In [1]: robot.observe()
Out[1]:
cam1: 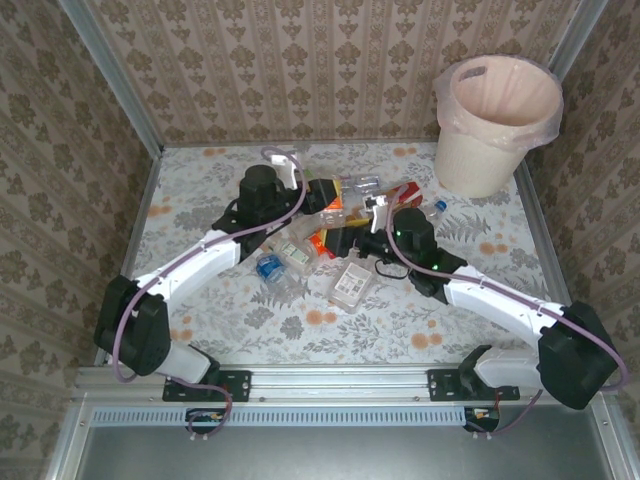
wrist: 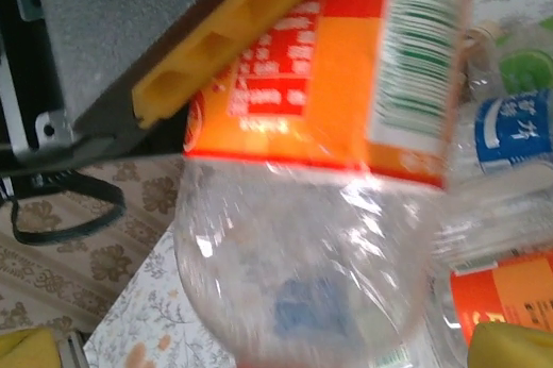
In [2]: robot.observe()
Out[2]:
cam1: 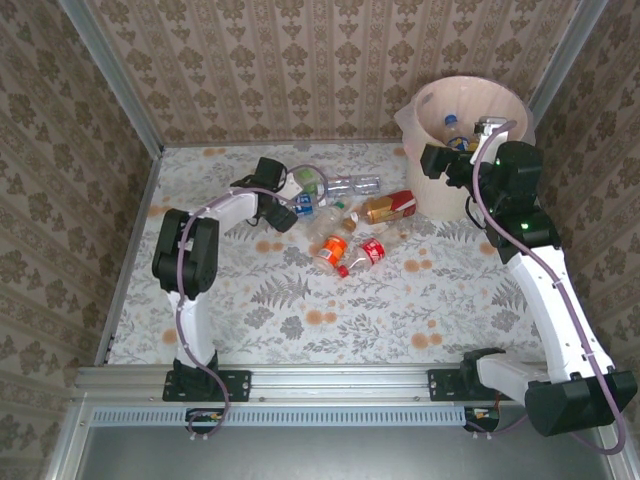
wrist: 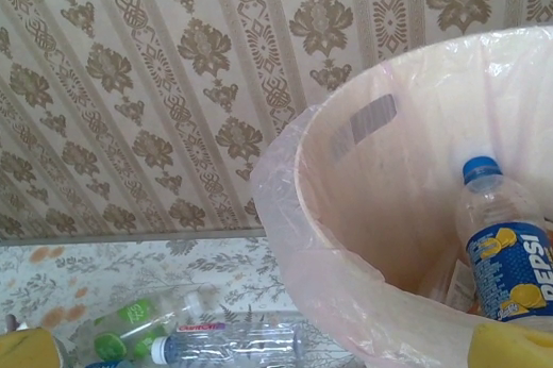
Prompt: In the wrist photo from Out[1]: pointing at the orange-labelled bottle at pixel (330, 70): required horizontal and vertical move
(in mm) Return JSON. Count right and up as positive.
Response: {"right_mm": 12, "up_mm": 59}

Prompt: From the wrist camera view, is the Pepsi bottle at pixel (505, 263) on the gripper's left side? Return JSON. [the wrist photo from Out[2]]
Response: {"estimate": false}

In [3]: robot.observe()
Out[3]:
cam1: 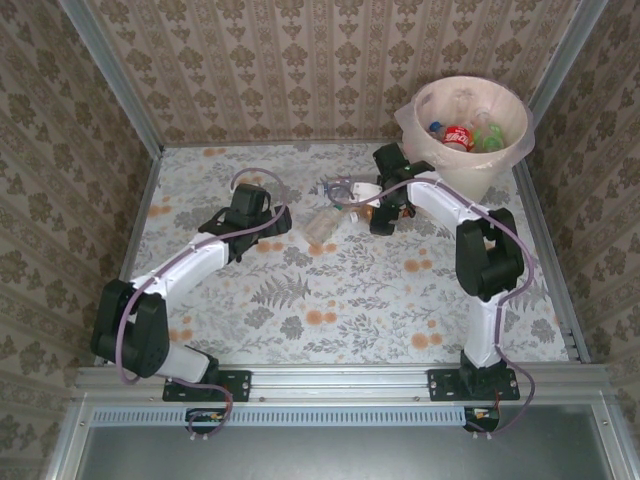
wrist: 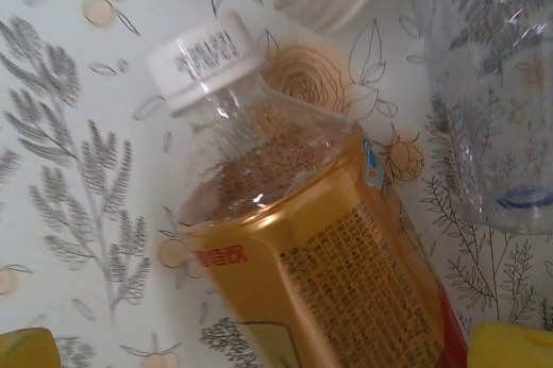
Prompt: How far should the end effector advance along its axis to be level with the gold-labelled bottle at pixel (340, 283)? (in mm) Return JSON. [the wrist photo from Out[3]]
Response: {"estimate_mm": 18}

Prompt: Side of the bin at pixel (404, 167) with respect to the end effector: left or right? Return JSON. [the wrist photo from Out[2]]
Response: {"estimate": "right"}

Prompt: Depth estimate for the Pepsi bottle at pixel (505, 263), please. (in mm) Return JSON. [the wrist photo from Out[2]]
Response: {"estimate_mm": 285}

